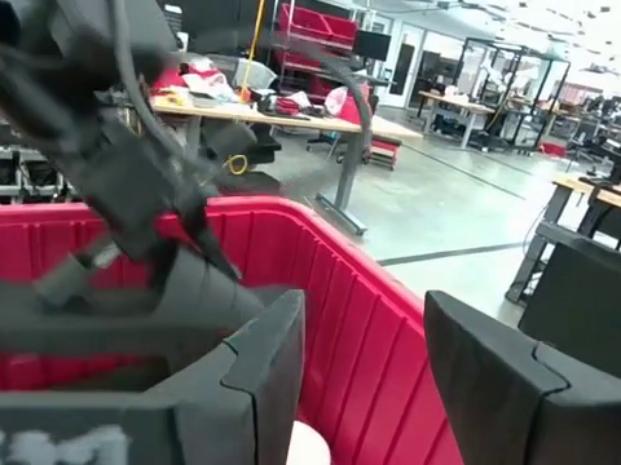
[request] Which is farther out, the spot at pixel (87, 322) or the spot at pixel (485, 225)?
[reply] the spot at pixel (485, 225)
[request] quick q: the spot at pixel (60, 40) farther from cam than the spot at pixel (430, 169)?
[reply] no
[request] Give me the range from the camera to the spot at pixel (39, 444).
[reply] 1.4 inches
[request] Distance, the spot at pixel (369, 225) to the spot at pixel (60, 40)?
[reply] 119.0 inches
[request] 18 inches: is the spot at pixel (136, 193) farther than that from the camera?
[reply] no
[request] In this image, is the spot at pixel (369, 225) over 200 inches away from the camera?
[reply] no
[request] need distance the spot at pixel (136, 193) to the spot at pixel (39, 444)
[reply] 10.5 inches
[request] What's the length of the vector from the spot at pixel (87, 322) to the spot at pixel (485, 225)?
[reply] 149.1 inches
